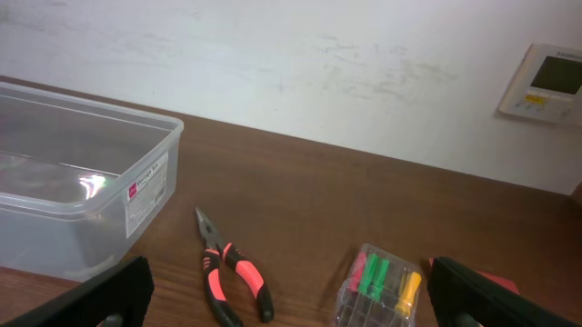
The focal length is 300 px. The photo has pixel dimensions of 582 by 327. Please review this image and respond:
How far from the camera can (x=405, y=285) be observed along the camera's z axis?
0.305m

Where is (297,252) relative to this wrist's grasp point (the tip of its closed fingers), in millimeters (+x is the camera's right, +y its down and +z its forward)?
(11, 69, 246)

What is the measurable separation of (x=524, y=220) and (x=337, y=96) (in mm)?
392

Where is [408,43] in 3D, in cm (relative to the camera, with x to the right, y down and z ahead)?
(21.5, -21.3, 52.4)

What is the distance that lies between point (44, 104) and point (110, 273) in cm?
40.8

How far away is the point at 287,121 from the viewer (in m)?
0.621

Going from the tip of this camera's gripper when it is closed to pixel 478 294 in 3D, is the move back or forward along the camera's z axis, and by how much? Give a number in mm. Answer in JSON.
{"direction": "back", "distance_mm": 24}

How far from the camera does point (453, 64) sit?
0.533 metres

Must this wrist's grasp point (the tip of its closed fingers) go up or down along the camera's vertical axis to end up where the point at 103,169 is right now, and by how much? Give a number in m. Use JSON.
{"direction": "up", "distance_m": 0.025}

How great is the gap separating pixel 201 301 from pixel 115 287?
0.217m

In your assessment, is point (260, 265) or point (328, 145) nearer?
point (260, 265)

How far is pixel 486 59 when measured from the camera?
0.523m

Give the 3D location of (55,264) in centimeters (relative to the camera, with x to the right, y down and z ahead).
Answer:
(-20.2, 8.9, 25.3)

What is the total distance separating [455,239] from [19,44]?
0.897m

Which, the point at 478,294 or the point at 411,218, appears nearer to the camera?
the point at 478,294

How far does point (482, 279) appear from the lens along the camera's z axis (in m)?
0.074

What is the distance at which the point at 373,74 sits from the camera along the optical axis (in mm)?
557

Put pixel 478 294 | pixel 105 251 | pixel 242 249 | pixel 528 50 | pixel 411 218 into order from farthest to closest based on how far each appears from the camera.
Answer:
pixel 528 50
pixel 411 218
pixel 242 249
pixel 105 251
pixel 478 294

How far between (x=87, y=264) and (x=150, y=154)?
0.109 m

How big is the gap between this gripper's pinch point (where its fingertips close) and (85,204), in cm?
20.3

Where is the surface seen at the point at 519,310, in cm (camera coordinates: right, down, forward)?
(4.8, 3.1, 6.1)

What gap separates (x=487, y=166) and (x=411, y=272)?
431 mm

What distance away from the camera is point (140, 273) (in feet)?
0.288

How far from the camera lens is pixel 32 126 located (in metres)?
0.388

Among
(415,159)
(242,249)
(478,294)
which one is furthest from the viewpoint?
(415,159)

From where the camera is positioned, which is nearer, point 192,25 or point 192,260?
point 192,260

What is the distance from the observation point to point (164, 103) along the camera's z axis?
0.635 m
